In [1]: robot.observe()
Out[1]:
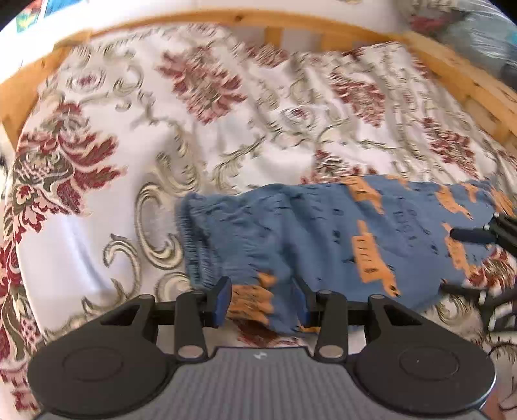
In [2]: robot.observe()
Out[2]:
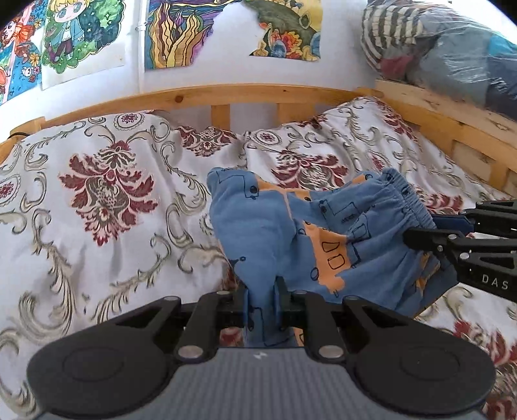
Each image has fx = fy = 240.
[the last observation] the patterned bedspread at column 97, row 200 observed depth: 0.268 meters
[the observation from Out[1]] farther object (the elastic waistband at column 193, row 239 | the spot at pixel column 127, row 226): the elastic waistband at column 193, row 239
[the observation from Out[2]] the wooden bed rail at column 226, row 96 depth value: 0.552 meters
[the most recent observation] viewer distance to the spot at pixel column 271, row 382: 0.047 meters
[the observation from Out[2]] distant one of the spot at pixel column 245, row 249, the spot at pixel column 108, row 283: the spot at pixel column 108, row 283
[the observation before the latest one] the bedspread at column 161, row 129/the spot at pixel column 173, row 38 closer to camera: the bedspread at column 161, row 129
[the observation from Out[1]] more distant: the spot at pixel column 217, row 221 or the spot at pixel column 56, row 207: the spot at pixel column 217, row 221
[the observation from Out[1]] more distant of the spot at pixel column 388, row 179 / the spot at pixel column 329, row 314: the spot at pixel column 388, row 179
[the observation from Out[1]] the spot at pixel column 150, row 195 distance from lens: 0.176 meters
